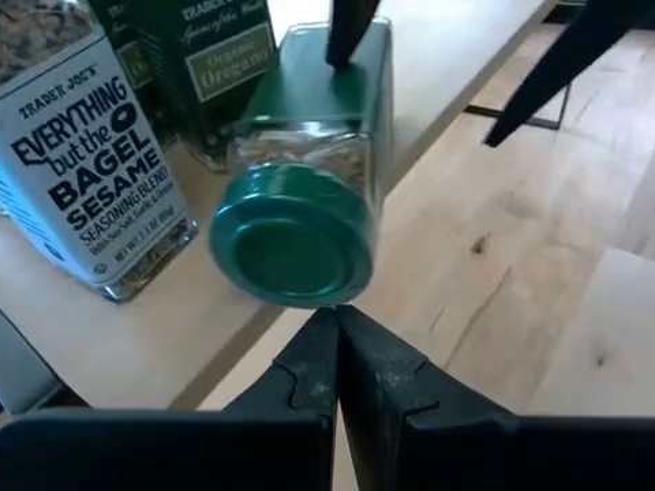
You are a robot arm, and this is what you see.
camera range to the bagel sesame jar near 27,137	9.7 centimetres
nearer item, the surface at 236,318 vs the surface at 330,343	the surface at 330,343
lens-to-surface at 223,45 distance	14.9 centimetres
